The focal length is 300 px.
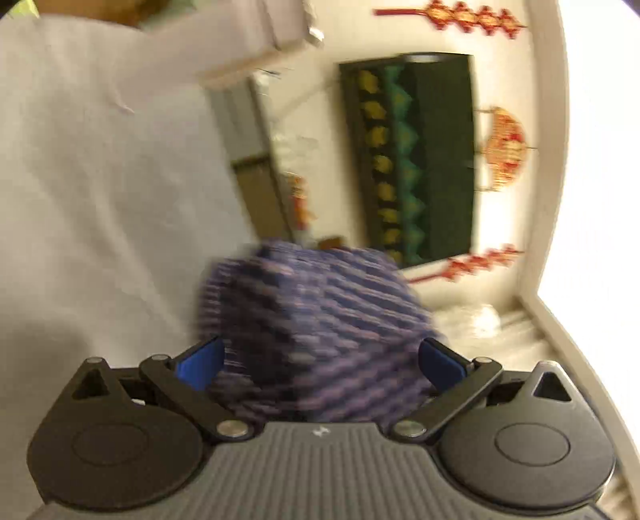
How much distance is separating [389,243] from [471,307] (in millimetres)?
998

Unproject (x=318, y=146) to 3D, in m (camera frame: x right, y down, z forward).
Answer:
(-0.038, -0.703, 1.577)

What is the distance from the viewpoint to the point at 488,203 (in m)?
1.84

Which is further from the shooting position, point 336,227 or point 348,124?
point 336,227

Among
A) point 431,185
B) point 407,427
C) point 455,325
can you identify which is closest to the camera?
point 407,427

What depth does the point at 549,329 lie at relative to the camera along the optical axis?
207.7 cm

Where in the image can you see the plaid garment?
(316, 320)

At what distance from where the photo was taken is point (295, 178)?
1.64 m

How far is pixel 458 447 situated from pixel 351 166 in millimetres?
1735

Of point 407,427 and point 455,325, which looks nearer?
point 407,427

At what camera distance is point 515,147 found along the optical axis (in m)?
1.62

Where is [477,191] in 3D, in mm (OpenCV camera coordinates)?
(1010, -532, 1738)

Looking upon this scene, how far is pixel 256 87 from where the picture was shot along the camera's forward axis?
1.13m

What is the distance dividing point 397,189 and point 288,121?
2.400 feet

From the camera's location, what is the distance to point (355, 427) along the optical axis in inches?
2.41

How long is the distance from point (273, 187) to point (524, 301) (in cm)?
246.3

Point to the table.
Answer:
(100, 180)

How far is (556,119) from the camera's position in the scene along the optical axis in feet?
4.38

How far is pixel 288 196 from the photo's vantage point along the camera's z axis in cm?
148.9
